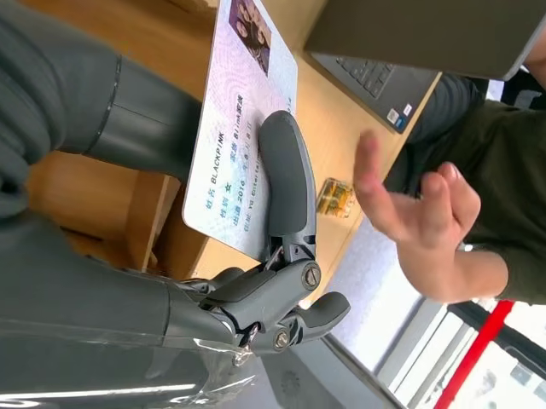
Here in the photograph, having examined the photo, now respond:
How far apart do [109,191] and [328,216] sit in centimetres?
34.3

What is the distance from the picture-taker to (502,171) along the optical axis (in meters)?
0.646

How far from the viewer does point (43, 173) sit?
0.262 metres

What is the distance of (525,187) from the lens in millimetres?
610

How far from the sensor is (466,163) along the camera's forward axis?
0.711 meters

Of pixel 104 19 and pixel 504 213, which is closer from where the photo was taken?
pixel 104 19

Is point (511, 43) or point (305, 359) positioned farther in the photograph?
point (305, 359)

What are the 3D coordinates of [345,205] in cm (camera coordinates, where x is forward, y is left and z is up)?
(55.9, -11.0, -0.2)

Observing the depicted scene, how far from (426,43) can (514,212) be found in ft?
1.641

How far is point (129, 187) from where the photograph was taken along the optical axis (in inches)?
11.40

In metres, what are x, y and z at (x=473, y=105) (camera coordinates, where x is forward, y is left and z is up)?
(0.733, -0.407, 0.202)

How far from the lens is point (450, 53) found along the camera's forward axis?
0.235 meters

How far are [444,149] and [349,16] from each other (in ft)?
1.681

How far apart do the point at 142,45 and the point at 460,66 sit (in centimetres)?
21.5

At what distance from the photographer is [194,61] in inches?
10.79

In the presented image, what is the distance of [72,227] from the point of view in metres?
0.283

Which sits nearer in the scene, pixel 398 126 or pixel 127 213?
pixel 127 213

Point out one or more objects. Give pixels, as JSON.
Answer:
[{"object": "ID card", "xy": [241, 129]}]
